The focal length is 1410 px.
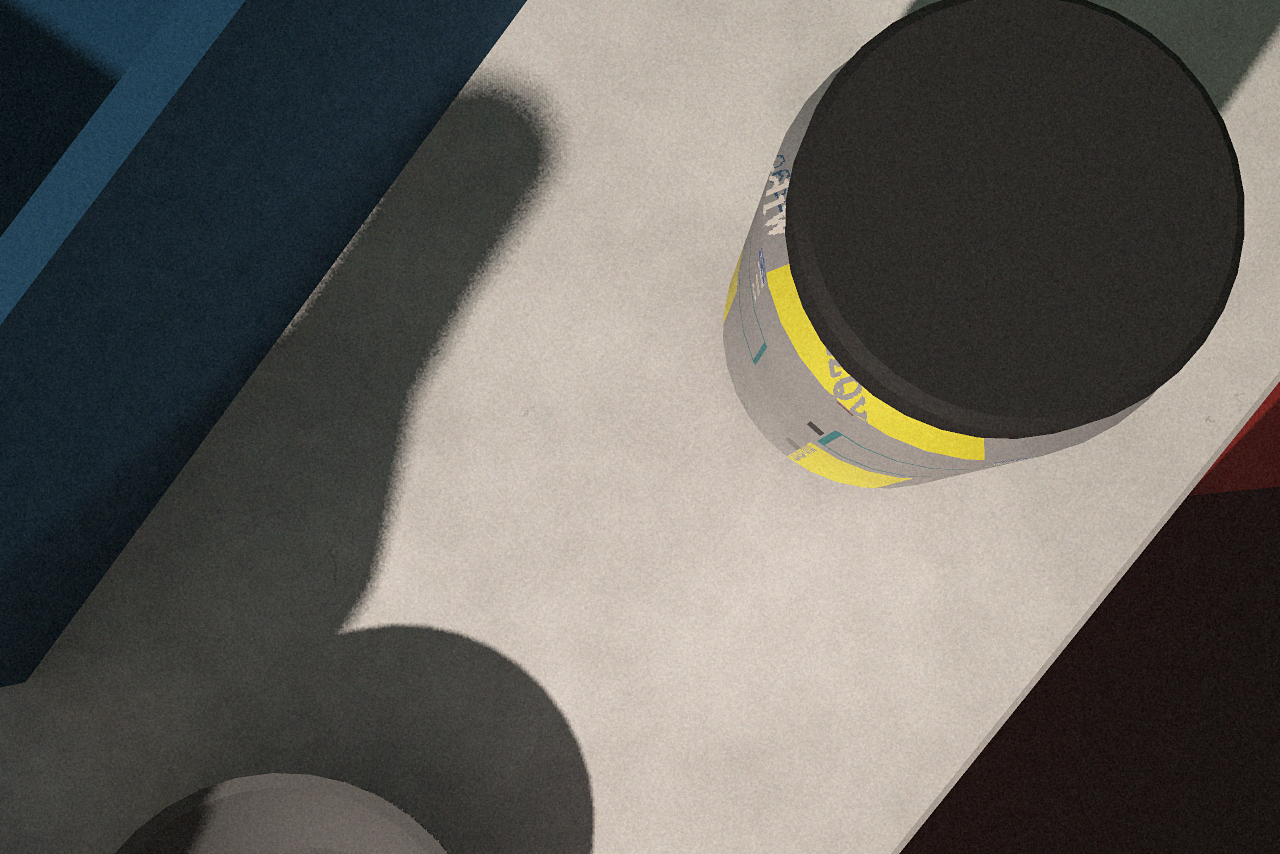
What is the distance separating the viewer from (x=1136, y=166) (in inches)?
8.20

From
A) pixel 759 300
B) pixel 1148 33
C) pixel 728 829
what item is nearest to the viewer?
pixel 1148 33

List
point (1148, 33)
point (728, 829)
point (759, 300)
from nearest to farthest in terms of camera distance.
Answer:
point (1148, 33) < point (759, 300) < point (728, 829)

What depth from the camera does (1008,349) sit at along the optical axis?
0.21 meters

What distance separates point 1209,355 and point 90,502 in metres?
0.25

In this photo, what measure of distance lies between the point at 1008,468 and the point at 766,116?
0.333 feet

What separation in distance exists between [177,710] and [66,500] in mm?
69

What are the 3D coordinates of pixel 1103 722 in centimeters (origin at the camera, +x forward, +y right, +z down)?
(100.0, 32.8, 20.9)

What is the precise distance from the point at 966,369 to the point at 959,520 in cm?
13.1

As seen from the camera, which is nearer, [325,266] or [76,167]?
[76,167]

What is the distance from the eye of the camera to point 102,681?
32.6 centimetres

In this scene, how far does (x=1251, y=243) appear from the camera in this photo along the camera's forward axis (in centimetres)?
33.6

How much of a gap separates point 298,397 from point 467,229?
0.06m

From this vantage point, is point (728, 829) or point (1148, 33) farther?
point (728, 829)

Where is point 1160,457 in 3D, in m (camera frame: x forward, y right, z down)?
(0.332, 0.122, 0.007)

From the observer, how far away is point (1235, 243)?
208mm

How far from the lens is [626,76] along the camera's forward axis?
339 millimetres

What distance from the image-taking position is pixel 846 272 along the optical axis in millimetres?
207

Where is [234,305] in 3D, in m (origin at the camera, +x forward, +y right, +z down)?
(0.294, -0.084, -0.025)

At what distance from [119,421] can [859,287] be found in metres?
0.15

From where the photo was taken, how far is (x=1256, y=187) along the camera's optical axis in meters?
0.34

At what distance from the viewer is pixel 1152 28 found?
1.118 ft
